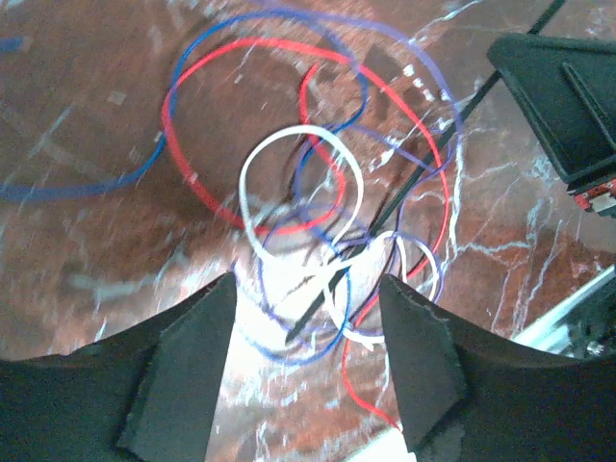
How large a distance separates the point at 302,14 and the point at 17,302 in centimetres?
19.4

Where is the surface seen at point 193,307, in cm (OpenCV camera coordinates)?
(-3.2, 2.1, 10.4)

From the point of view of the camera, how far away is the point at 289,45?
194 millimetres

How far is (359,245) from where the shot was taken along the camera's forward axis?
0.228 meters

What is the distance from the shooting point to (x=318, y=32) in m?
0.199

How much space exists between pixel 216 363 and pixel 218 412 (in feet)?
0.370

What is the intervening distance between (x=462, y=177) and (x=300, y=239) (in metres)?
0.120

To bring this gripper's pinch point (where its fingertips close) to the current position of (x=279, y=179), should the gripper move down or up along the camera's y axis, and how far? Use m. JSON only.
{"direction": "up", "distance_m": 0.046}

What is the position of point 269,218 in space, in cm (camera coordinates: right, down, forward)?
(-2.1, -0.8, 20.4)

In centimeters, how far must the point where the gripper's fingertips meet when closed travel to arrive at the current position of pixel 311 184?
7.5

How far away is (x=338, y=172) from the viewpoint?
0.215m

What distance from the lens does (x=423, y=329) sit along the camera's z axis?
0.094m

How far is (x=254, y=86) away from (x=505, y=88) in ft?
0.568

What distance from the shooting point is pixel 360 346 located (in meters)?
0.239

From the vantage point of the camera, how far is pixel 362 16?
0.678 feet

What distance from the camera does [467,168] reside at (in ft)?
0.819

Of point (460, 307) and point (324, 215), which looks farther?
point (460, 307)

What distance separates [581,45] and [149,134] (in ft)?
0.661

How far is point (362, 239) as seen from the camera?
228mm

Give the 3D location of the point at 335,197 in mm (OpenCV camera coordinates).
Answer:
(15, -20, 217)

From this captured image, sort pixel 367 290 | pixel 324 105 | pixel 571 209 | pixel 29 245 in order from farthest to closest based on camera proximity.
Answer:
pixel 571 209
pixel 367 290
pixel 324 105
pixel 29 245

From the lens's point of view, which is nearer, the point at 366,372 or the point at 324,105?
the point at 324,105

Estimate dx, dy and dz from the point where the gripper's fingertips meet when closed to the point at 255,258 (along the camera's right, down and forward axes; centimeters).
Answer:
(-2.3, -0.4, 5.5)

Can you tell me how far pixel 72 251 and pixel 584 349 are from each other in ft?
1.239

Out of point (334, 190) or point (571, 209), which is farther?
point (571, 209)

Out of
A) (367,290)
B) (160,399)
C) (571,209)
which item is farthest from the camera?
(571,209)

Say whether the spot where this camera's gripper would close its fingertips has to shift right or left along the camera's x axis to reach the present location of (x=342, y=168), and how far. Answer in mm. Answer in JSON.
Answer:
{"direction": "right", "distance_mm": 25}
